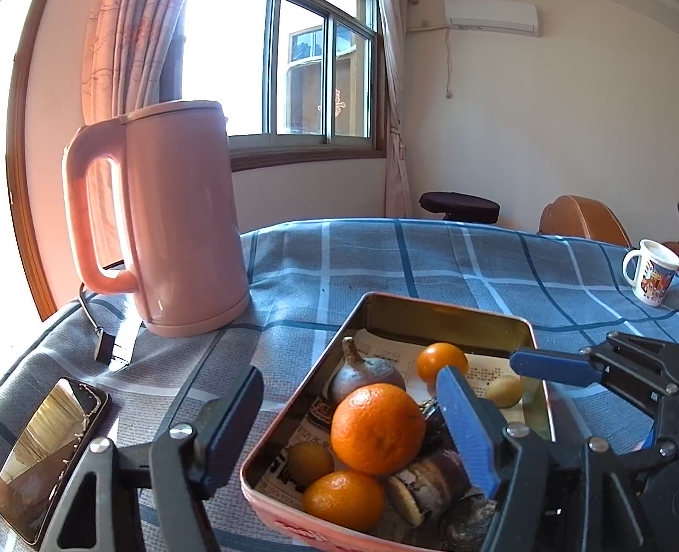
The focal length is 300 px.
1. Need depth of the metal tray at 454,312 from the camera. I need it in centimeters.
24.7 centimeters
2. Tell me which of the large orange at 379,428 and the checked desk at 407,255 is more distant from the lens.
the checked desk
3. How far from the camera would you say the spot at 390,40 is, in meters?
1.750 meters
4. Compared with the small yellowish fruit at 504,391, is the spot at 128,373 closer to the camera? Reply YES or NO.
NO
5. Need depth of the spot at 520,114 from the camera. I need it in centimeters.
184.7 centimeters
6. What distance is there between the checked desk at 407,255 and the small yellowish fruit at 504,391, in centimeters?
24.0 centimeters
